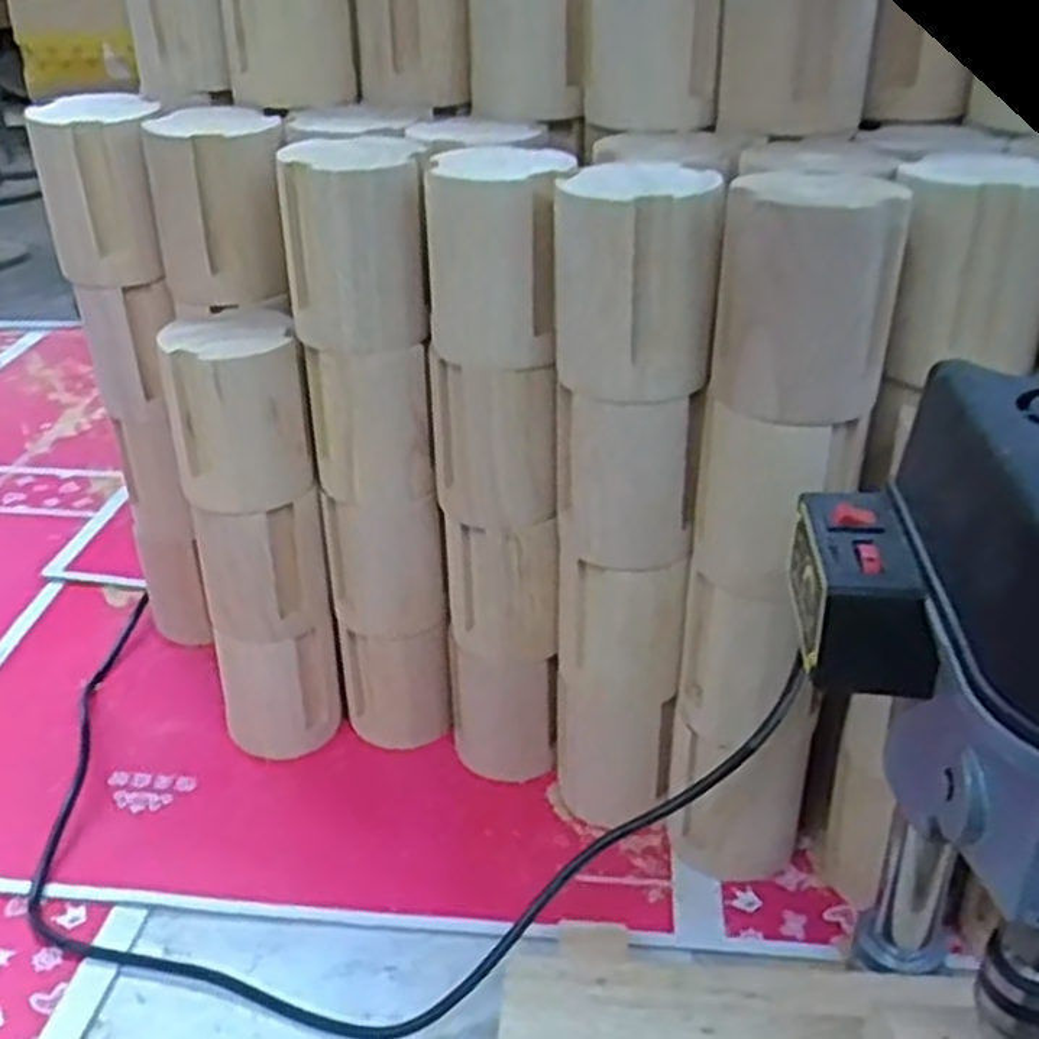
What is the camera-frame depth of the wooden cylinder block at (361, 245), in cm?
58.2
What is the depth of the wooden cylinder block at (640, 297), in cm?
51.6
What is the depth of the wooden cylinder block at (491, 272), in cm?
55.6
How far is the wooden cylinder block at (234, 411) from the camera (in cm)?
62.2
